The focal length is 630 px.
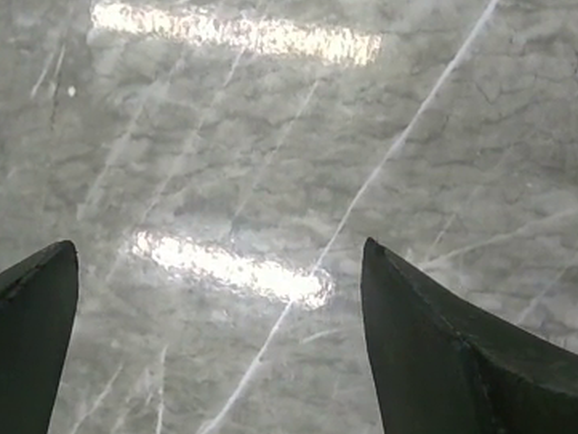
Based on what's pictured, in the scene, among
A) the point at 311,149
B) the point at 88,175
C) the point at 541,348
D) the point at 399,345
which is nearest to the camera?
the point at 541,348

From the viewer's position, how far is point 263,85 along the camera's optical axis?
259 millimetres

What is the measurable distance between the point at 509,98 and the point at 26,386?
0.192 metres

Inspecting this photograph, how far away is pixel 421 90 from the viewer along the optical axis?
0.796 ft

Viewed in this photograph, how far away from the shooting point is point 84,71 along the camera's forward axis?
0.926 ft

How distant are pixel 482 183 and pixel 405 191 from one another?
0.093ft

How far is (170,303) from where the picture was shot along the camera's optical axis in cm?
28.4

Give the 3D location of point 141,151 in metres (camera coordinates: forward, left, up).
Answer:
(0.279, 0.067, 0.030)

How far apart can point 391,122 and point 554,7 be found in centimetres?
7.0

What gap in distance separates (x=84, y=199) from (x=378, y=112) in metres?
0.142

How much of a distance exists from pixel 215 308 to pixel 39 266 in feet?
0.526

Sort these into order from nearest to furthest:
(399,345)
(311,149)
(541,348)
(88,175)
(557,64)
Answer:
(541,348)
(399,345)
(557,64)
(311,149)
(88,175)

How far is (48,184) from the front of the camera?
0.295 meters

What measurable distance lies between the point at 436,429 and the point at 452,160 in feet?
0.529

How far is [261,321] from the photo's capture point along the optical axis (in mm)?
272

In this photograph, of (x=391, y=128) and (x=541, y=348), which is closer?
(x=541, y=348)

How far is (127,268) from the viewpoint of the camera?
28.8cm

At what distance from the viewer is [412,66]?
24.2cm

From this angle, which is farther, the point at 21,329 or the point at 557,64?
the point at 557,64

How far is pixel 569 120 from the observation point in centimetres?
23.0

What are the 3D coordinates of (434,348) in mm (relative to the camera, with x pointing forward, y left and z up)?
(96, -21, -19)

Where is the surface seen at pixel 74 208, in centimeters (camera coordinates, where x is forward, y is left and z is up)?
(29.2, 10.2, 0.4)

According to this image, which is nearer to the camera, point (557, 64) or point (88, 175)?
point (557, 64)
